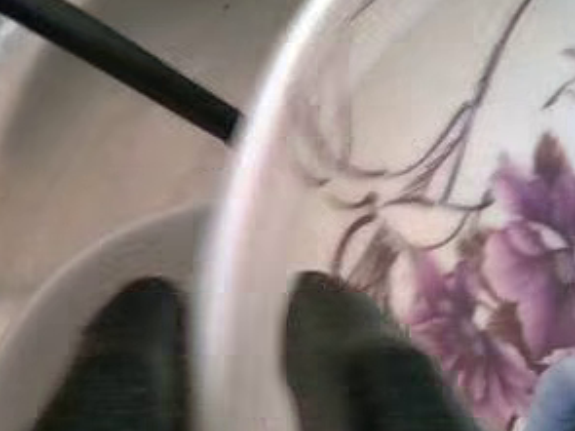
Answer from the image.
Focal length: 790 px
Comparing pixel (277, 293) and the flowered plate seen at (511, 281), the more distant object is the flowered plate seen at (511, 281).
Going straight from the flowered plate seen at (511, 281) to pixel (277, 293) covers 2.6 inches.
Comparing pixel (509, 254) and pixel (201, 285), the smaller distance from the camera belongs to pixel (201, 285).
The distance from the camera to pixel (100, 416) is 2.6 inches.
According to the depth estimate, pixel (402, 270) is 5.2 inches from the camera.
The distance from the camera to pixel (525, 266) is 5.8 inches.
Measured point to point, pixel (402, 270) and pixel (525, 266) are 1.1 inches apart.
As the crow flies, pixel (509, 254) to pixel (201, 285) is 2.9 inches.
